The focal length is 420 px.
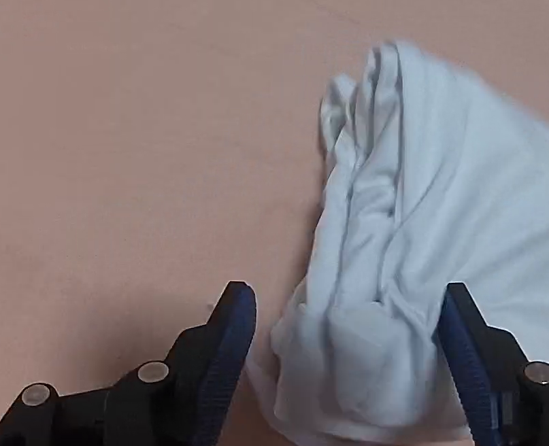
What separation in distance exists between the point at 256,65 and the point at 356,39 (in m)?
0.062

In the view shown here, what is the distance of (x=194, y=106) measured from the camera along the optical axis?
0.177 meters

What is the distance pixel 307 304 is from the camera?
0.421 feet

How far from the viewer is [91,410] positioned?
7.5 centimetres

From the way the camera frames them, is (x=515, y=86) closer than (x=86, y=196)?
No

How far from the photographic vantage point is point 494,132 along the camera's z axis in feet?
0.452

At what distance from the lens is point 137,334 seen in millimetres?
150

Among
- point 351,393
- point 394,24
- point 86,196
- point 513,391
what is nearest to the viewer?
point 513,391

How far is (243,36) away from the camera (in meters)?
0.192

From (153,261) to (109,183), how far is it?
1.42 inches

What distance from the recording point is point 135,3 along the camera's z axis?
0.594 ft

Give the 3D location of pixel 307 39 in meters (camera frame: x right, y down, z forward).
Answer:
(0.015, -0.094, 0.201)

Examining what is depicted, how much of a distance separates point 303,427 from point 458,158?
11.1cm

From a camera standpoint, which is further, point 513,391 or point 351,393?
point 351,393

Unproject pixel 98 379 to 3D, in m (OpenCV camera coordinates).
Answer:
(-0.069, 0.060, 0.143)

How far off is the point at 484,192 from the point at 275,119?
0.097 m

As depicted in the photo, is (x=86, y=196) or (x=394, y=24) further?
(x=394, y=24)

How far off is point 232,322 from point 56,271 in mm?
90

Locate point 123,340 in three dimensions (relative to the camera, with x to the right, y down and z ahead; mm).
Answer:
(-58, 45, 149)

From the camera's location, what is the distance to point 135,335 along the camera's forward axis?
15.0cm

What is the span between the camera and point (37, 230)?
0.149m

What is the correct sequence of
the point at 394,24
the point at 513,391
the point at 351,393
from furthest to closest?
1. the point at 394,24
2. the point at 351,393
3. the point at 513,391

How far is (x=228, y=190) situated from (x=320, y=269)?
0.193ft
